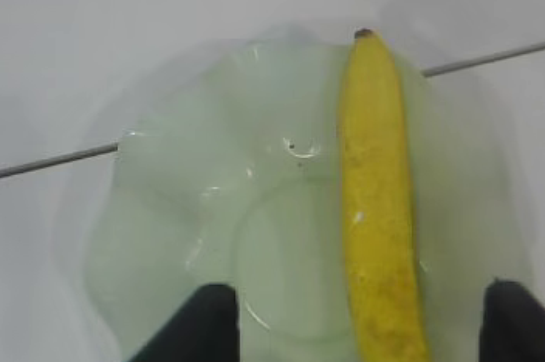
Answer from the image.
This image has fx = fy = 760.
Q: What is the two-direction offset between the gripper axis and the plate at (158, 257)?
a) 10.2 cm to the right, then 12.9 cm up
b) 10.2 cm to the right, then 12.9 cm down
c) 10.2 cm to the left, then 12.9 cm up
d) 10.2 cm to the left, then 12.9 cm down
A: d) 10.2 cm to the left, then 12.9 cm down
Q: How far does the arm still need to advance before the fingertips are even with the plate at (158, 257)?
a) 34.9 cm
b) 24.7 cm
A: b) 24.7 cm
